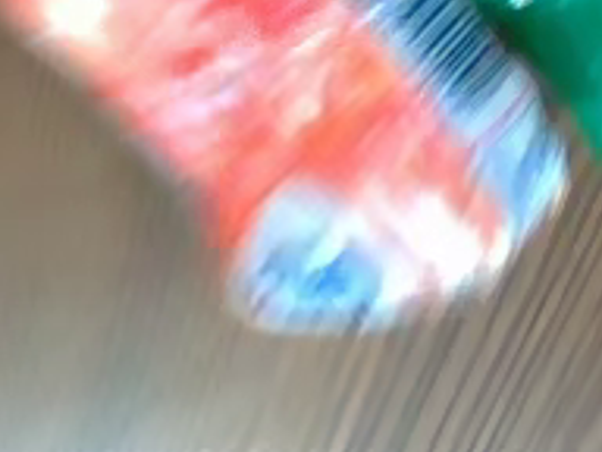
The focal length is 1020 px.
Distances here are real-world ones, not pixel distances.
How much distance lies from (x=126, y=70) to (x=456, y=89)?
0.159ft

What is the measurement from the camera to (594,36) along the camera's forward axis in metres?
0.147

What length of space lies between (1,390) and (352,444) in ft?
0.232

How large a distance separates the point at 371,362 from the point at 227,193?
0.180ft

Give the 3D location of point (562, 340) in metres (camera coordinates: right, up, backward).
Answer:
(0.047, -0.021, -0.189)

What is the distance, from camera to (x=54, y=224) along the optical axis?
0.621 ft

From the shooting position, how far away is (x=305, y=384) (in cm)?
19.6

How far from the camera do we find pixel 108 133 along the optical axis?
0.601 feet

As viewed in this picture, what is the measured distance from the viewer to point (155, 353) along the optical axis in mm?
196

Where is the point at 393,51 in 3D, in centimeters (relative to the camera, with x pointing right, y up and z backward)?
(1.2, 2.4, -14.2)

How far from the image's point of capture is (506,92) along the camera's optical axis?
149mm

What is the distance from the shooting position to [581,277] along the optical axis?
185 mm

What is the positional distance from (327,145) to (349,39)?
16 mm

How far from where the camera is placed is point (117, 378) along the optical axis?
198 mm

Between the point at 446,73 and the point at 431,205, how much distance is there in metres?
0.019

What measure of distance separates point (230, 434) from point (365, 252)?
0.210 feet

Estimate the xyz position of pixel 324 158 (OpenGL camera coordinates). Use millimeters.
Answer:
(3, 10, -149)

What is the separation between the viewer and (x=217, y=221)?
157 mm
